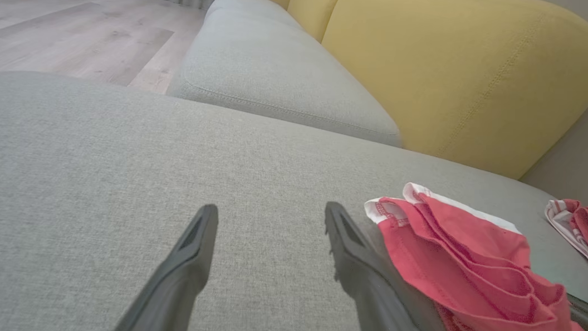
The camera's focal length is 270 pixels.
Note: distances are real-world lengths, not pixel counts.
Distance (point (571, 164), point (365, 12)): 837 millimetres
distance between point (415, 76) and point (351, 3): 698 millimetres
camera-to-point (493, 285) distance: 173 millimetres
point (351, 3) camera depth: 1279 millimetres
range to point (365, 12): 1127 millimetres
Euclidean point (65, 66)–point (128, 37): 676 millimetres
